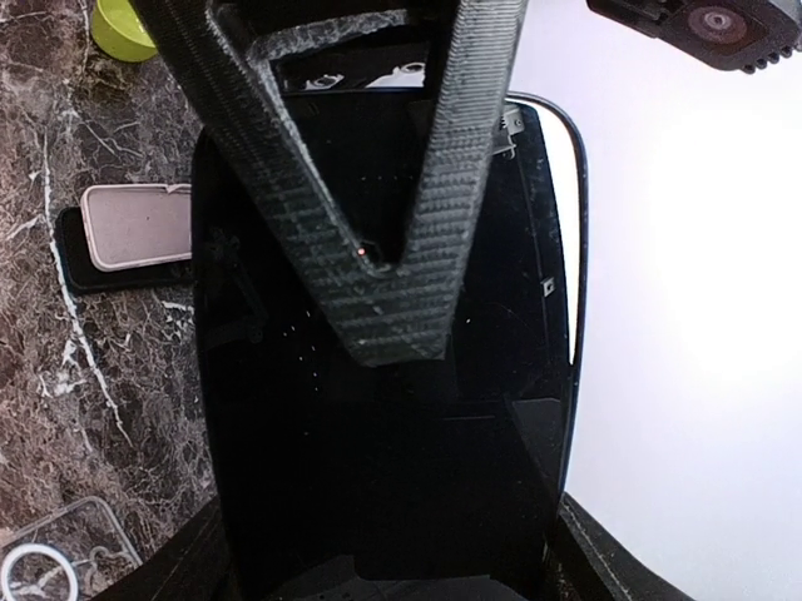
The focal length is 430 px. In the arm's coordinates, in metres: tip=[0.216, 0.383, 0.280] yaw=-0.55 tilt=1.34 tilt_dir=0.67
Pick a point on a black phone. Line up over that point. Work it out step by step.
Black phone: at (375, 437)
Going straight down, the gripper lands at: (391, 519)
Error right in the image ≈ -0.027 m
Error up in the image ≈ 0.009 m
Image right, in the arm's axes = (cos(yaw), sin(yaw)) = (cos(-0.55), sin(-0.55)) = (0.853, -0.523)
Image up, in the arm's axes = (-sin(yaw), cos(yaw)) = (0.523, 0.853)
Move = error right × image right + error up × image up = -0.027 × (0.853, -0.523) + 0.009 × (0.523, 0.853) = (-0.018, 0.022) m
Goal = tip + move = (0.216, 0.383) + (-0.018, 0.022) = (0.198, 0.405) m
Length of the move = √((-0.018)² + 0.022²) = 0.028 m
Lined up to begin with (within 0.02 m)? 0.028 ≥ 0.02, so no
